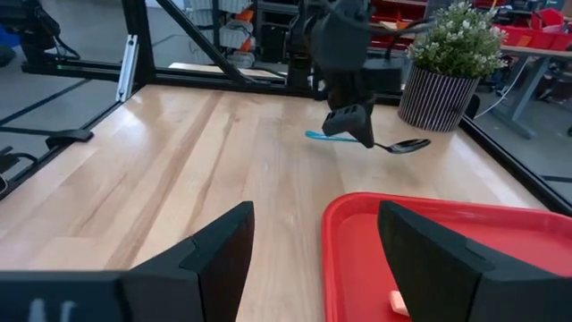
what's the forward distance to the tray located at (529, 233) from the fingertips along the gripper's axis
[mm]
204 mm in the pointing direction.
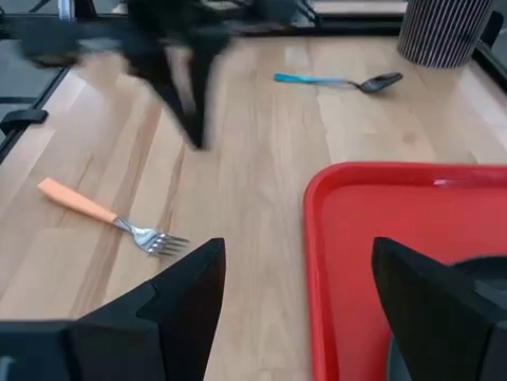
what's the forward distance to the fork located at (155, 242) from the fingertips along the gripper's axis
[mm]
200 mm in the pointing direction.
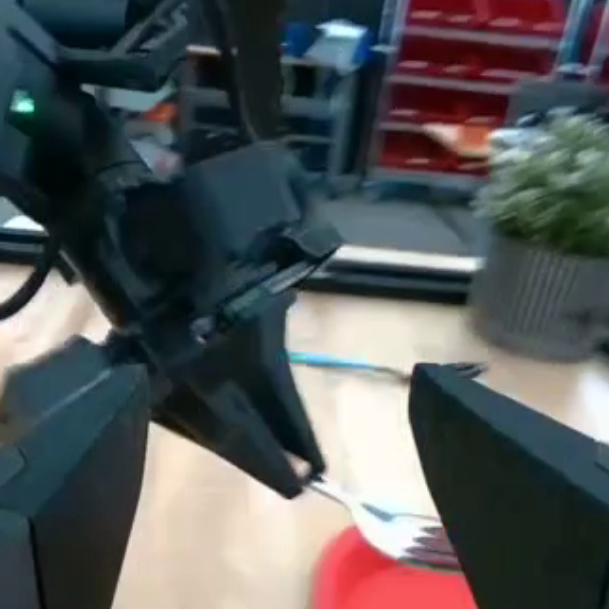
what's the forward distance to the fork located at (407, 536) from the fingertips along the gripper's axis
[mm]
52 mm in the pointing direction.
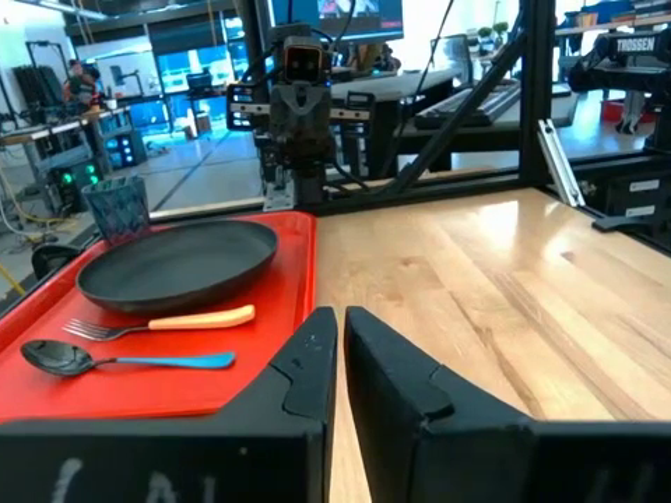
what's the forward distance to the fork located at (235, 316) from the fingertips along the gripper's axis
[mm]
315 mm in the pointing direction.
